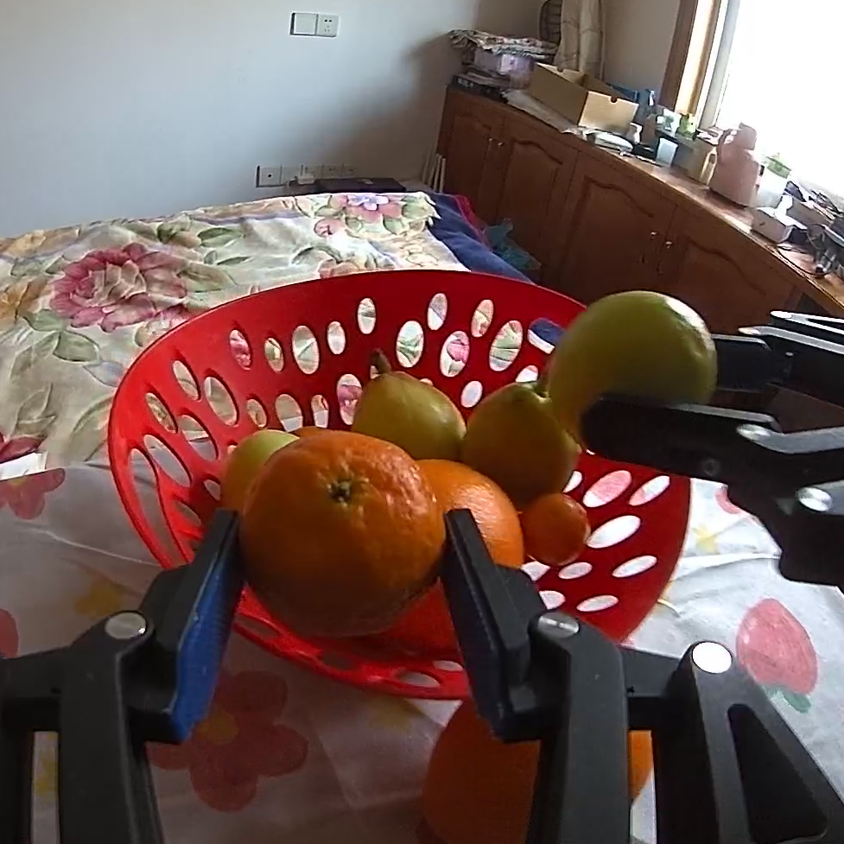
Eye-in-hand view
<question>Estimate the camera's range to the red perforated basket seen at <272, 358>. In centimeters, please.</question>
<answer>29.4</answer>
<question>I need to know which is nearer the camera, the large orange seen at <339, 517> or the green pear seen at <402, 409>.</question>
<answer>large orange</answer>
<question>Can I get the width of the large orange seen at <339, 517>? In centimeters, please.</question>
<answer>4.2</answer>
